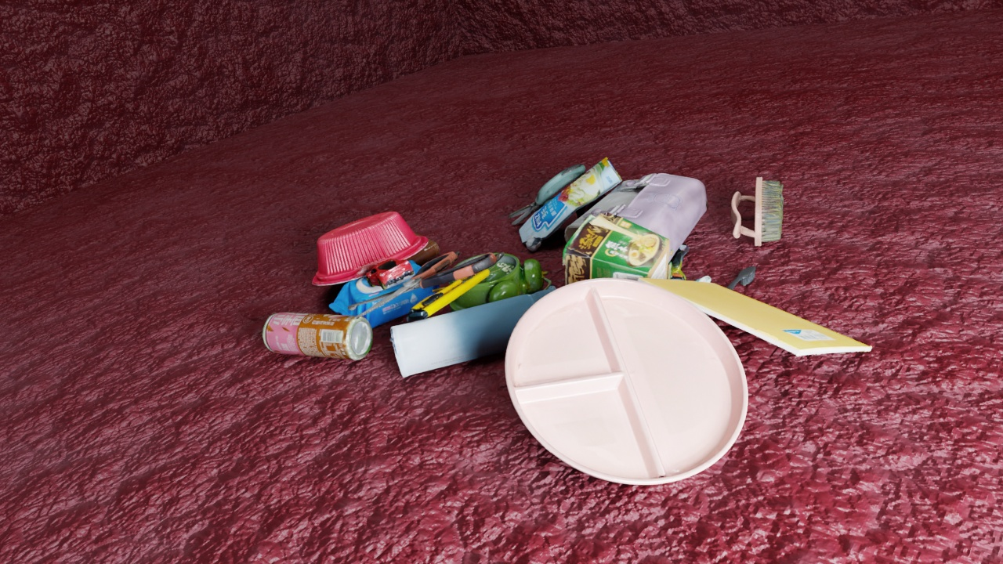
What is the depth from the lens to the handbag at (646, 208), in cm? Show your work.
Edges: (565, 236), (704, 186)
Real span across the line of sight ≈ 21.5 cm
Apparent span = √((704 − 565)² + (236 − 186)²) = 148 px
Focal length ≈ 720 px
Distance from the camera = focal length × real span / apparent span = 720 × 21.5 / 148 = 104.6 cm
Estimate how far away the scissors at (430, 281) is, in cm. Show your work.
Edges: (348, 308), (498, 258)
Real span across the line of sight ≈ 21.0 cm
Apparent span = √((498 − 348)² + (308 − 258)²) = 158 px
Distance from the camera = focal length × real span / apparent span = 720 × 21.0 / 158 = 95.7 cm
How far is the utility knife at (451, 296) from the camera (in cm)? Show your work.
Edges: (407, 319), (489, 270)
Real span across the line of sight ≈ 12.2 cm
Apparent span = √((489 − 407)² + (319 − 270)²) = 96 px
Distance from the camera = focal length × real span / apparent span = 720 × 12.2 / 96 = 91.5 cm
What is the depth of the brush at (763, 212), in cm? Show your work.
Edges: (758, 176), (758, 246)
Real span across the line of sight ≈ 10.0 cm
Apparent span = 246 − 176 = 70 px
Distance from the camera = focal length × real span / apparent span = 720 × 10.0 / 70 = 102.9 cm
